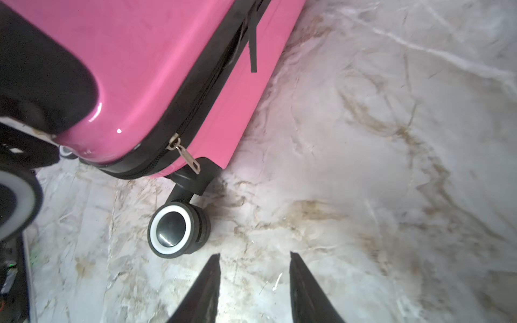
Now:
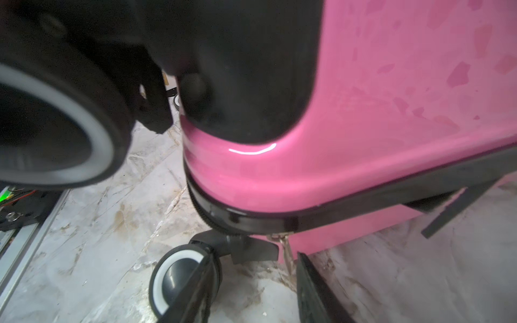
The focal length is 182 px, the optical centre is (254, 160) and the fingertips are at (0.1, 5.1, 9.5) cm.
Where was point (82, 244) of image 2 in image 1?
[66, 303]
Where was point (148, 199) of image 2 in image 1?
[92, 239]
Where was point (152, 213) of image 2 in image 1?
[100, 246]
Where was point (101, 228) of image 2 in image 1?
[72, 284]
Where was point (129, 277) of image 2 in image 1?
[108, 295]
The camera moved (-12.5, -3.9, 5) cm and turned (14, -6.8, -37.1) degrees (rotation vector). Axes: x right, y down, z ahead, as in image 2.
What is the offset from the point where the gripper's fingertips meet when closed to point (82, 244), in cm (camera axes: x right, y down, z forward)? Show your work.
In image 1: (66, 303)
Lens distortion: small, but non-square pixels can throw off triangulation
Estimated depth ≈ 23.4 cm
Right of the camera ≈ -22.3 cm
Down from the camera ≈ 10.2 cm
Offset = (right, down, depth) − fingertips = (-22.3, 10.2, 23.4) − (0.1, 5.1, 9.5) = (-22.4, 5.1, 13.9) cm
Would closing now pinch that exact spot? no
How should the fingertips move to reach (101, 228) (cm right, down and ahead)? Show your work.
In image 1: (72, 284)
Lens distortion: small, but non-square pixels can throw off triangulation
Estimated depth ≈ 24.8 cm
Right of the camera ≈ -21.0 cm
Down from the camera ≈ 8.8 cm
Offset = (right, down, depth) − fingertips = (-21.0, 8.8, 24.8) − (0.1, 5.1, 9.5) = (-21.1, 3.7, 15.3) cm
Would closing now pinch that exact spot? no
